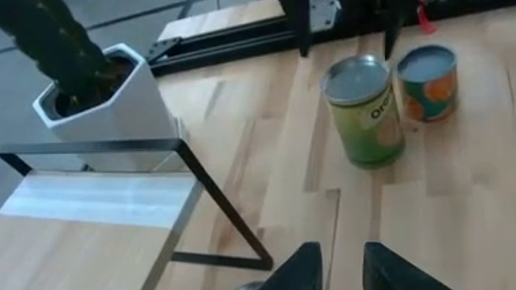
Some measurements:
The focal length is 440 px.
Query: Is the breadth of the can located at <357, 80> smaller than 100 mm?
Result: Yes.
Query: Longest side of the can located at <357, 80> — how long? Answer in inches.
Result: About 4.4 in.
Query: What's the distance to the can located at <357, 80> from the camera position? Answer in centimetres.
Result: About 41.3 cm.
